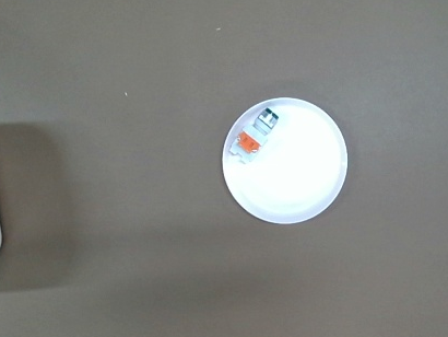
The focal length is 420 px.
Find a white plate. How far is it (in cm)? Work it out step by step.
Location: (293, 179)
Edges: (284, 97), (284, 223)
Apparent size = 223 - 97 = 126 px
True size ≈ 18.5 cm
Distance from the camera = focal length * true size / apparent size = 420 * 18.5 / 126 = 61.7 cm
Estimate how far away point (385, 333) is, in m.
0.674
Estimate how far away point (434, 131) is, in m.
0.635
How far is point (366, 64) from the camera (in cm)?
62.3
